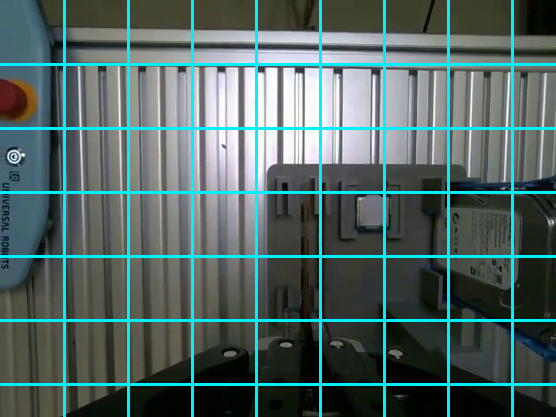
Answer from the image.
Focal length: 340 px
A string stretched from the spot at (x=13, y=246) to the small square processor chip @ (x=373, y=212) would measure 0.34 m.
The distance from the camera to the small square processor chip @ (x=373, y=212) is 0.34 m.
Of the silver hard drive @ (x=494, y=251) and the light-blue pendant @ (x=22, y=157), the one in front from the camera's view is the silver hard drive.
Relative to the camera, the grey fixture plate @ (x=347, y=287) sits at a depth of 0.36 m.
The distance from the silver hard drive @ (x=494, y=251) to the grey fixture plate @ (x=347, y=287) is 0.14 m.
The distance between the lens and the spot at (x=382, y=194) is 0.34 m.
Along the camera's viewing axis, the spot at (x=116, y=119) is 0.34 m out.
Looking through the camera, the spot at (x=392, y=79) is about 0.35 m away.
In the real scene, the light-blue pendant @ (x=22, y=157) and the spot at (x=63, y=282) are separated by 0.13 m, point to point.
